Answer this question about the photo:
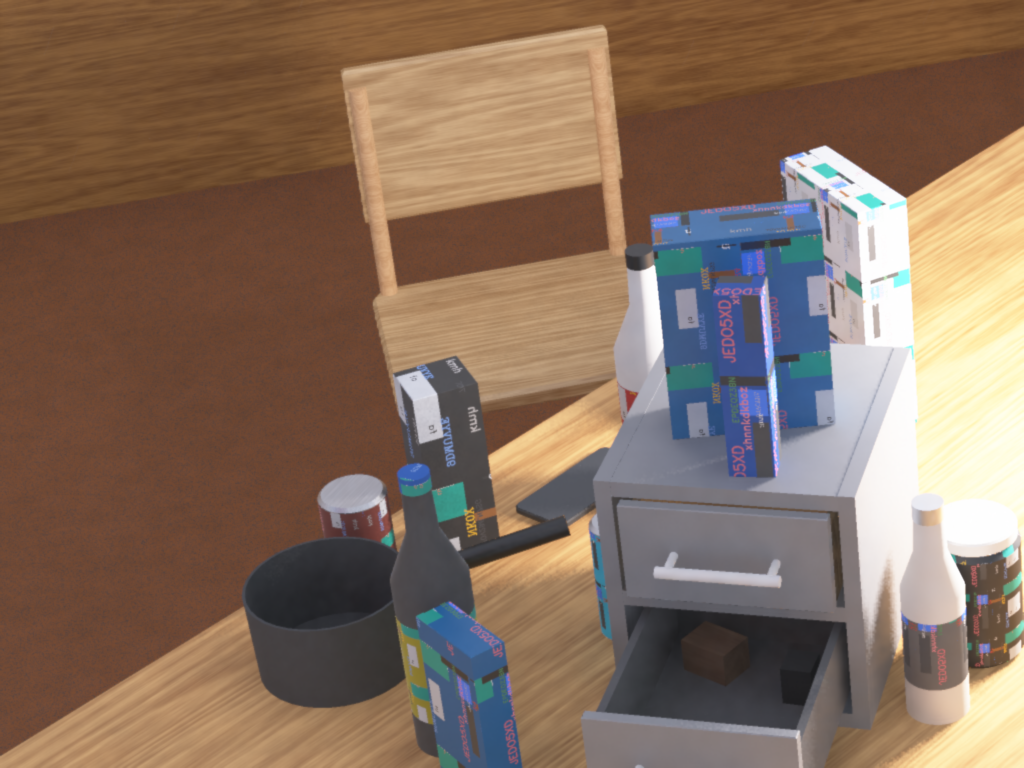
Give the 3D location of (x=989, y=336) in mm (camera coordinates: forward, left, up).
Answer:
(3227, -563, 56)

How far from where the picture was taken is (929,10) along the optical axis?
6059 millimetres

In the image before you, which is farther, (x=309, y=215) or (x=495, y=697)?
(x=309, y=215)

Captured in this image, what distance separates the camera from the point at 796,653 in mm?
2616

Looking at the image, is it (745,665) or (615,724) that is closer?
(615,724)

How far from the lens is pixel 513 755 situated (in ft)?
8.221

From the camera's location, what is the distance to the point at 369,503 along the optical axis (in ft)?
9.359

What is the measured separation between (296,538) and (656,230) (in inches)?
89.16

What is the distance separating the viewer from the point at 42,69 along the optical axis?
581.3 cm

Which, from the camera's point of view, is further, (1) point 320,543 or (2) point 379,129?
(2) point 379,129

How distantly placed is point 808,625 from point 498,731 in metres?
0.372

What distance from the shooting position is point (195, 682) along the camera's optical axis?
2.798 meters

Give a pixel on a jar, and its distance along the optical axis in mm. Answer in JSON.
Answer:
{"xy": [988, 578], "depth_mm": 2602}

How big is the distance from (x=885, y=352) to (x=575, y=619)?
1.396ft

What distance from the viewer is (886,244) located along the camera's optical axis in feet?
9.688

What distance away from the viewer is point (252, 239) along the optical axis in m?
5.746

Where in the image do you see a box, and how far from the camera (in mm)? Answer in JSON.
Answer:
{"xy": [793, 305], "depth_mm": 2524}

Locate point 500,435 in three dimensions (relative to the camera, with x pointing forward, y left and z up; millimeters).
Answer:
(4913, 21, -92)

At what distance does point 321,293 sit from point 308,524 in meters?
0.874
